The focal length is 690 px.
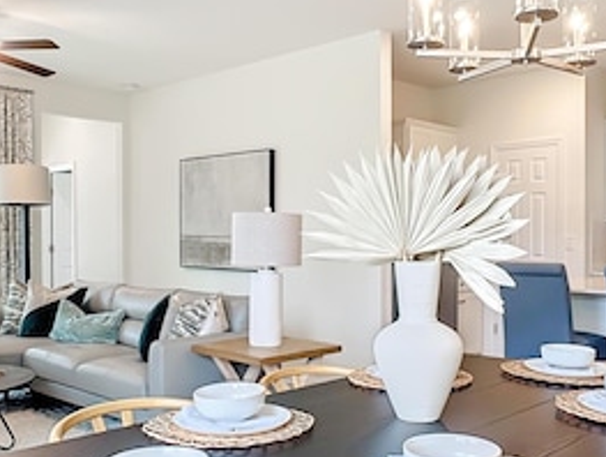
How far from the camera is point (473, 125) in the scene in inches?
257

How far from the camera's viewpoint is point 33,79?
21.3 feet

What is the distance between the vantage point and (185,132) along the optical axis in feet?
21.8

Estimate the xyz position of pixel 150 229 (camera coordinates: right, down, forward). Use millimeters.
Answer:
(-1507, 18, 6988)

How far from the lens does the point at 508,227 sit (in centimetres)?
158

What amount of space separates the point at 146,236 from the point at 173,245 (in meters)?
0.51

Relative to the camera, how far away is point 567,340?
12.0 feet

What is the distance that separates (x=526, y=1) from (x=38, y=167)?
470 centimetres

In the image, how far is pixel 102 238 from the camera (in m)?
7.71

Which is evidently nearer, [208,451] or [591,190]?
[208,451]

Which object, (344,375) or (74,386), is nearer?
(344,375)

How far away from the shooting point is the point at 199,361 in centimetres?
423

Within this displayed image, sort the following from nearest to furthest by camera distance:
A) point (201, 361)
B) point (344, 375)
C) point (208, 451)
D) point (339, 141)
1. point (208, 451)
2. point (344, 375)
3. point (201, 361)
4. point (339, 141)

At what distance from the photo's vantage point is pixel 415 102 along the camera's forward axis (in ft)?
21.5

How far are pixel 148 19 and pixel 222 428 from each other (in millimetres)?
3866

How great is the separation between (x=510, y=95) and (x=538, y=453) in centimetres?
528

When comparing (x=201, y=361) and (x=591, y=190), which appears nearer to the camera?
(x=201, y=361)

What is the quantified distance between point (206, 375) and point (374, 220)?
2.87m

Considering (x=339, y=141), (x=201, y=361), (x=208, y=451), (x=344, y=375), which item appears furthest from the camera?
(x=339, y=141)

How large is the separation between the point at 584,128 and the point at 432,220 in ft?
15.3

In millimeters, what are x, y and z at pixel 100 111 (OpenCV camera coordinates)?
(-2013, -1156, 7038)

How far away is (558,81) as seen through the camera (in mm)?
5882

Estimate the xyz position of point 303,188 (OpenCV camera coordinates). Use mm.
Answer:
(9, -313, 5471)
